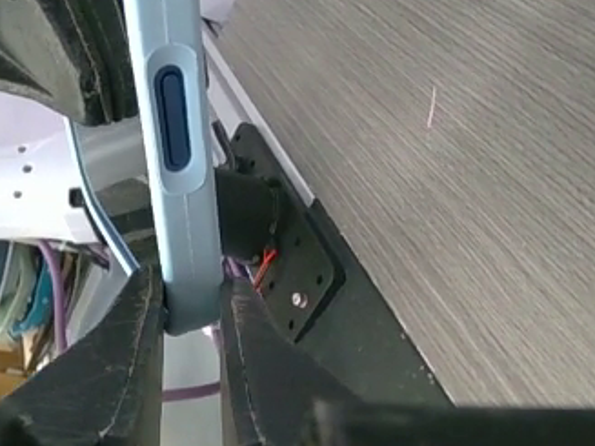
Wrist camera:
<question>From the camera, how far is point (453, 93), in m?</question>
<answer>0.408 m.</answer>
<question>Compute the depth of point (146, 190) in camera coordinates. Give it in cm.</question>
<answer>The camera is 42.9 cm from point (146, 190).</answer>
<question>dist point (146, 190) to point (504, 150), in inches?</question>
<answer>Roughly 8.0 in in a straight line.</answer>
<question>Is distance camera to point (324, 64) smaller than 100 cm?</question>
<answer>yes</answer>
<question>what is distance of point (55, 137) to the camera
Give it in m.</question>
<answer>Roughly 0.457 m.</answer>
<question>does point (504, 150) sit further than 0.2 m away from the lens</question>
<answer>yes</answer>
